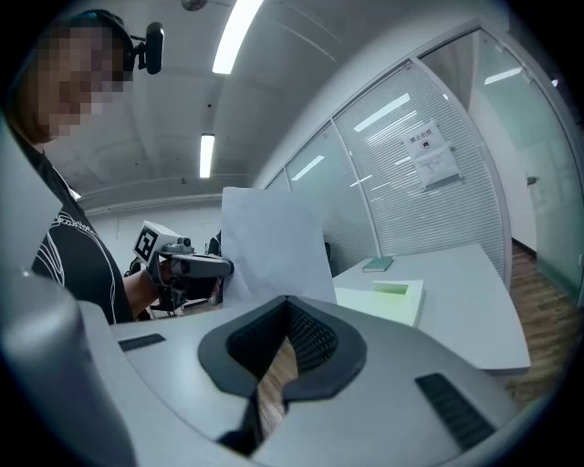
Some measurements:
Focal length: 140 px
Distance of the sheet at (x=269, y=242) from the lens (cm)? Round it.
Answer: 24
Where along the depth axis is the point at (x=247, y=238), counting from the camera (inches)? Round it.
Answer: 9
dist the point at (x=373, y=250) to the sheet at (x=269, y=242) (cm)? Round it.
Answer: 136
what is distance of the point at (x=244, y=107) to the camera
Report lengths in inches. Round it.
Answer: 81
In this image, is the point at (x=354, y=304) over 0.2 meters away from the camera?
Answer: yes
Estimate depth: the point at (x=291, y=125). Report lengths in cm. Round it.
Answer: 202
